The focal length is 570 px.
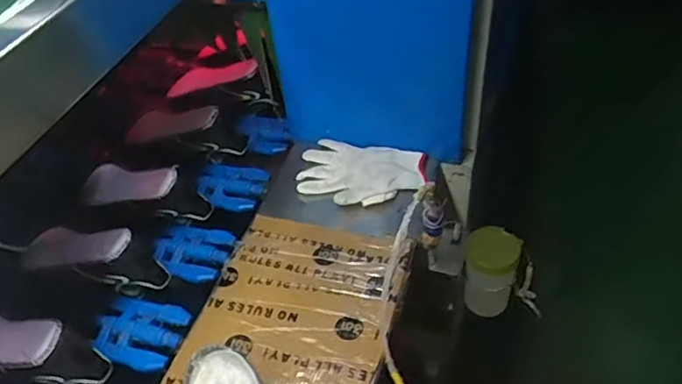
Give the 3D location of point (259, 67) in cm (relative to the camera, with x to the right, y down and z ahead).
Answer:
(-13.5, -20.7, 95.8)

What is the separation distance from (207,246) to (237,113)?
0.931ft

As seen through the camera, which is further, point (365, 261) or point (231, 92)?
point (231, 92)

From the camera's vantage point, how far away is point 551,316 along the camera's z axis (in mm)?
1157

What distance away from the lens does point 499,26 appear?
1125 millimetres

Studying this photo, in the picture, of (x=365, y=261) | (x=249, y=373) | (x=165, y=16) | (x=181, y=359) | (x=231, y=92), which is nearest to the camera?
(x=249, y=373)

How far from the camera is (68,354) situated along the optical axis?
64.4cm

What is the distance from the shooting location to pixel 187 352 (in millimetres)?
673

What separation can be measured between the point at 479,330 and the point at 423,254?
495mm

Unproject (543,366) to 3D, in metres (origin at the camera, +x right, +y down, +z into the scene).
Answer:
(0.435, 0.374, 1.228)

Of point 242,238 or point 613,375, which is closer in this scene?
point 242,238

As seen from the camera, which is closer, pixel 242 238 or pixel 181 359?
pixel 181 359

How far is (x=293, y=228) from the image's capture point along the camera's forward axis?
2.587ft

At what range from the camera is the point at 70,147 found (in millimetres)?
1048

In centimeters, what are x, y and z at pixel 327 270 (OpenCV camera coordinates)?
(-1.8, 10.1, 74.0)

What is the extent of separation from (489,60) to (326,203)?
2.023 ft

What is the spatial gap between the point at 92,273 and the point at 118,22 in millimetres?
436

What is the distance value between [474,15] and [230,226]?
56.9 cm

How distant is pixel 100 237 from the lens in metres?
0.76

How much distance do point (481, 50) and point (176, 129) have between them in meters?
0.64

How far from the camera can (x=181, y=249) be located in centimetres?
83.8

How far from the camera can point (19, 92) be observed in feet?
3.35

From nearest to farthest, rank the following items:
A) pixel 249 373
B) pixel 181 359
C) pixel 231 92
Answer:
pixel 249 373 → pixel 181 359 → pixel 231 92
